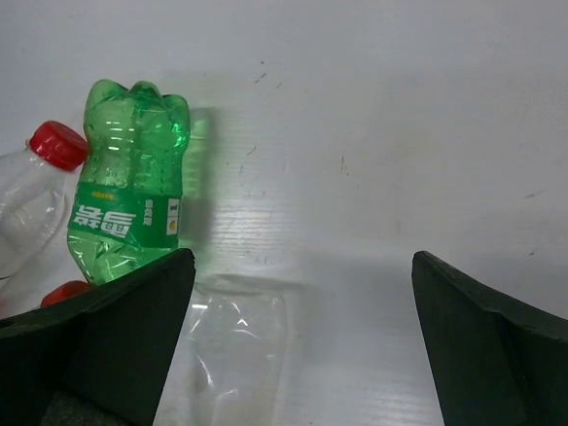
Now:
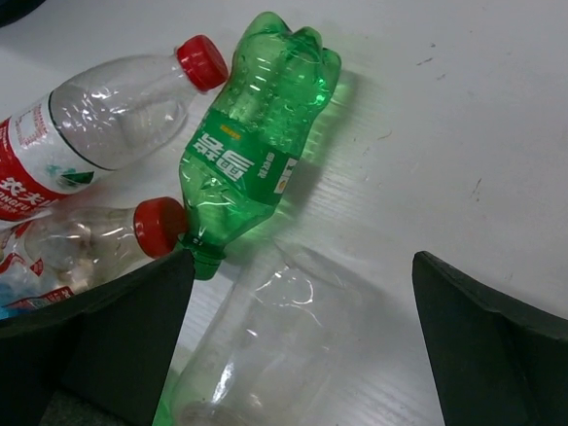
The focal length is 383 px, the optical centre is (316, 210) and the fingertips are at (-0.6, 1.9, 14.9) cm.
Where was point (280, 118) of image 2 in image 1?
[154, 169]
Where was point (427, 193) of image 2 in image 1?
[305, 184]
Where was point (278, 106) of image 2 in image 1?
[148, 159]
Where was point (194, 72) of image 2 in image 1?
[53, 156]
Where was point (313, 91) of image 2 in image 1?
[172, 135]
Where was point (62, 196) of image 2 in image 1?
out of view
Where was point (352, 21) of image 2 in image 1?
[188, 65]
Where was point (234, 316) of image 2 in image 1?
[179, 365]
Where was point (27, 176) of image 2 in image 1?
out of view
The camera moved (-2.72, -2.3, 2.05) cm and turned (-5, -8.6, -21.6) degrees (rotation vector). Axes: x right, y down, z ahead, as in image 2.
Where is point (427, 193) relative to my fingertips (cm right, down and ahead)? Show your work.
In image 1: (305, 184)
Lens distortion: small
With the camera's turn undone = (305, 184) rotated by (5, 8.6, 21.6) degrees = (378, 159)
Parallax in x = 378 - 427 = -49 px
Pixels from centre = 378 - 316 = 62 px
Depth = (focal length * move right - pixels from centre * move ahead) / parallax = (383 * (-2.72) - 62 * 2.05) / (-49) = (-1041.76 - 127.1) / (-49) = -1168.86 / (-49) = 23.9 cm
Right of the camera = (x - centre x) * depth / focal length = (427 - 316) * 23.9 / 383 = 6.9 cm
Down from the camera = (y - centre y) * depth / focal length = (193 - 210) * 23.9 / 383 = -1.1 cm
Offset = (right, down, depth) - fingertips = (6.9, -1.1, 23.9) - (-0.6, 1.9, 14.9) = (7.5, -3.0, 9.0) cm
Is that point where the fingertips would close? no
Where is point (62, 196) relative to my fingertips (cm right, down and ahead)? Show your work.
In image 1: out of view, so can't triangulate
Depth ~ 26.6 cm
Right of the camera ~ -17.8 cm
Down from the camera ~ -0.9 cm
Offset = (right, down, depth) - fingertips = (-17.8, -0.9, 26.6) - (-0.6, 1.9, 14.9) = (-17.2, -2.8, 11.7) cm
Is that point where the fingertips would close? no
